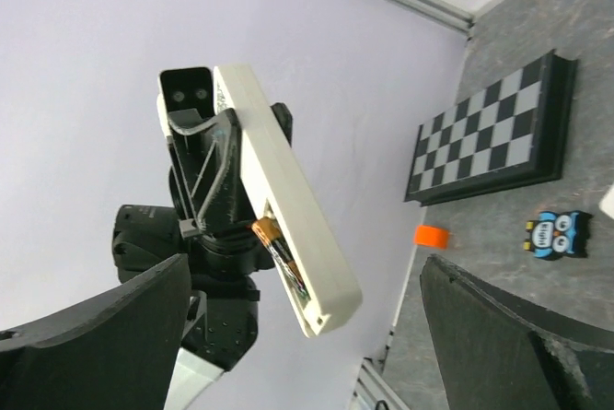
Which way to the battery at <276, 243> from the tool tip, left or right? Left
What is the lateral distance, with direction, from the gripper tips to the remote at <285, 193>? Left 0.9 cm
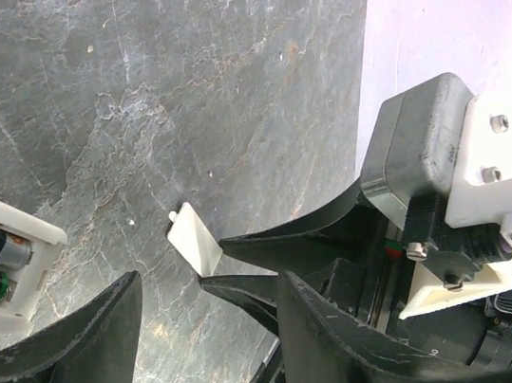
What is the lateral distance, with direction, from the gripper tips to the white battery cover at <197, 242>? Left 0.7 cm
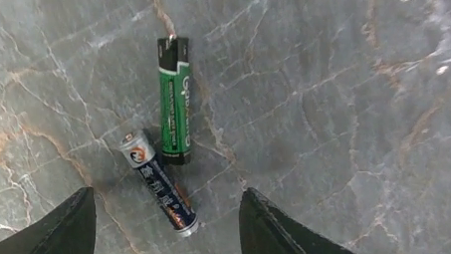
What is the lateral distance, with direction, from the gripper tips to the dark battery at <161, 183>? Left 0.2 cm
